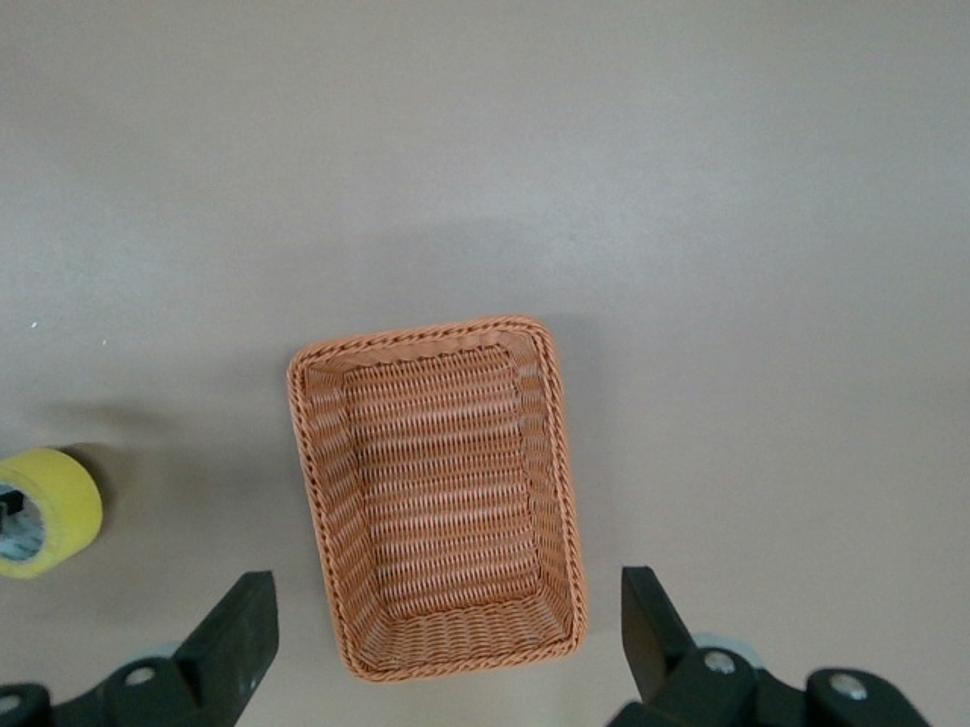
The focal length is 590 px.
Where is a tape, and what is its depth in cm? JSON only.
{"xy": [47, 514], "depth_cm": 52.3}
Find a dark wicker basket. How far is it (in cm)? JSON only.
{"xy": [440, 486], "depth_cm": 59.3}
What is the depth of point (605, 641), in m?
0.62
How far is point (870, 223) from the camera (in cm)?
56.8
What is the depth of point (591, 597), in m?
0.62
